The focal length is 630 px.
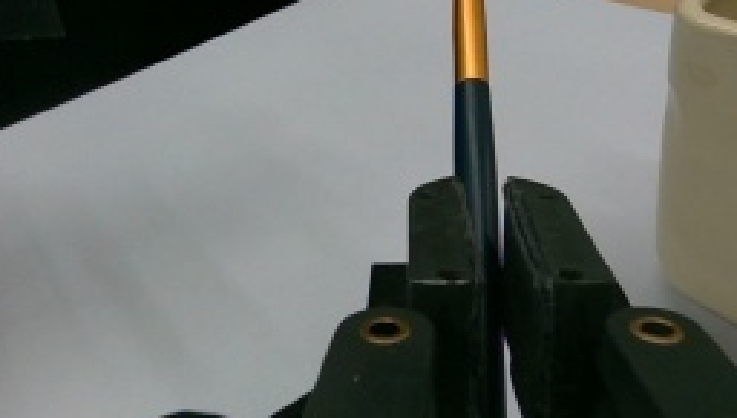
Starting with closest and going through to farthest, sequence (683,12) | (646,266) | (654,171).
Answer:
(683,12) < (646,266) < (654,171)

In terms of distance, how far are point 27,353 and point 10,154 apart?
7.87 inches

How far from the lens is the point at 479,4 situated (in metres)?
0.119

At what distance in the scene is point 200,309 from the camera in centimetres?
27.2

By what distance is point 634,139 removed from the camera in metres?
0.294

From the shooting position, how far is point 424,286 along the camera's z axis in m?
0.074

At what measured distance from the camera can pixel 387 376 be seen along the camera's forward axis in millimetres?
62

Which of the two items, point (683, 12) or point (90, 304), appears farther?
point (90, 304)

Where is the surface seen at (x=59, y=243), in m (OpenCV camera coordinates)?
(-0.155, 0.017, 0.332)

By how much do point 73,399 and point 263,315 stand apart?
0.246 feet

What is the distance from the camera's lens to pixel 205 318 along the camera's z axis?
267mm

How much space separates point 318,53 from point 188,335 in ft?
0.830

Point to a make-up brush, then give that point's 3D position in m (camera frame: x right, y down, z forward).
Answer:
(470, 50), at (0.019, -0.028, 0.110)

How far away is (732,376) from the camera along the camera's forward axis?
0.189 feet

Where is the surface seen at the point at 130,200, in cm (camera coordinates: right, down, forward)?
(-12.7, -0.5, 35.1)

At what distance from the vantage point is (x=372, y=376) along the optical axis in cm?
6.2

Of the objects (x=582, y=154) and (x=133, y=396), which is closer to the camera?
(x=133, y=396)

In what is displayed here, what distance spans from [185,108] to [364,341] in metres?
0.387
